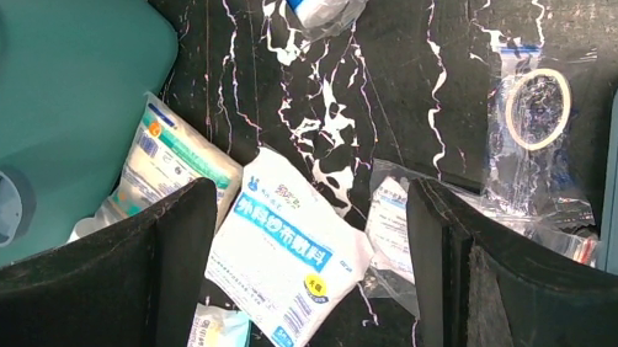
The white packet at <288, 257> width, in centimeters? Answer in JSON. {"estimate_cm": 8.7}
